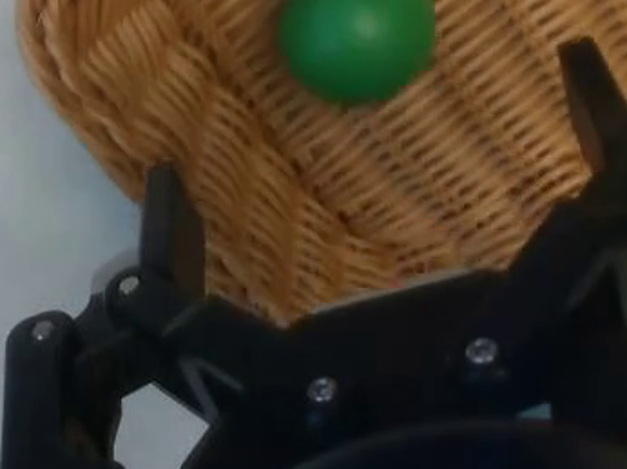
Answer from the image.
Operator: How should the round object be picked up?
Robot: Center the open fingers around it and close them gently so it doesn't roll away.
Operator: Am I right that point x=321, y=93 is closer to the camera than point x=64, y=225, or not?
Robot: yes
Operator: which one closer to camera, point x=73, y=234 or the ball at pixel x=357, y=26?
Robot: the ball at pixel x=357, y=26
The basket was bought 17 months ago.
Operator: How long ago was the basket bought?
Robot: 17 months ago
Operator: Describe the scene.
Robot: A black robotic gripper with open fingers reaches over a tan wicker basket. A smooth green round object sits in the basket near the top of the view. The basket rests on a pale surface.
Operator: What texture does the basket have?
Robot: A woven wicker texture
